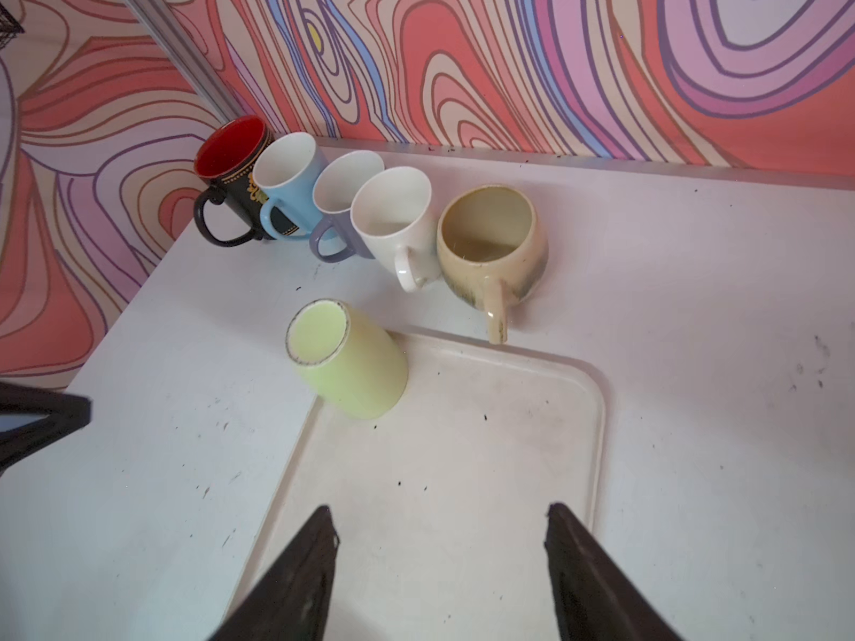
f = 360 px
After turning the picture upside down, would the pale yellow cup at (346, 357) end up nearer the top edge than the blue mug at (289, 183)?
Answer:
yes
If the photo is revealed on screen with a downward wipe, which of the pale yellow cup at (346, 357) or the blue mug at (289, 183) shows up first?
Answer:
the blue mug
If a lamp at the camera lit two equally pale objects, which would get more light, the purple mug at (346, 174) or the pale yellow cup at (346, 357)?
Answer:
the pale yellow cup
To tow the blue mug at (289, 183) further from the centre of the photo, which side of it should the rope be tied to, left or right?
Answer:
left
